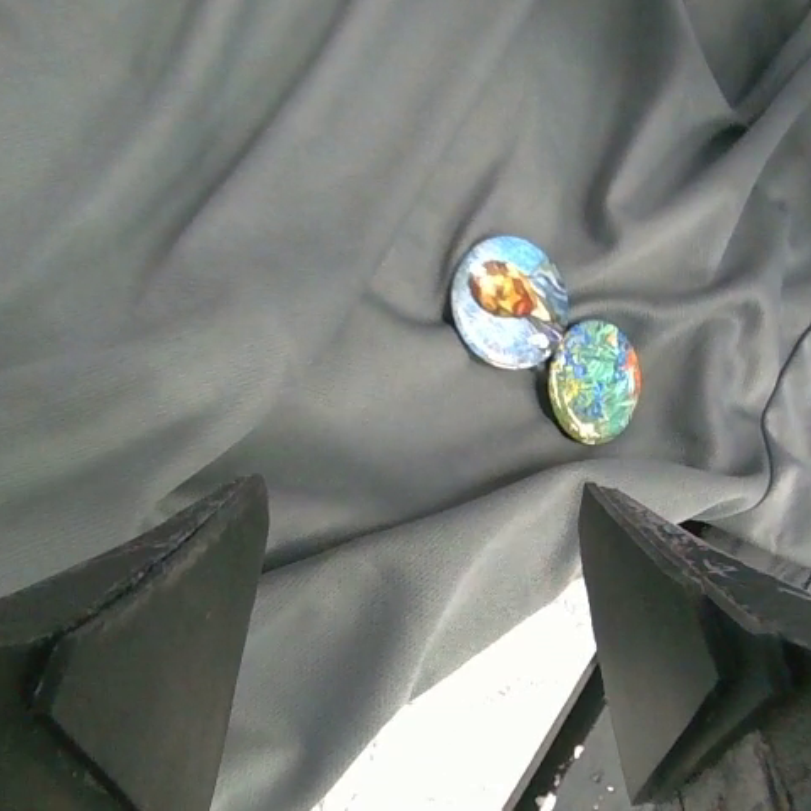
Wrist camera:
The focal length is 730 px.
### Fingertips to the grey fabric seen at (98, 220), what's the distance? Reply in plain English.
114 millimetres.

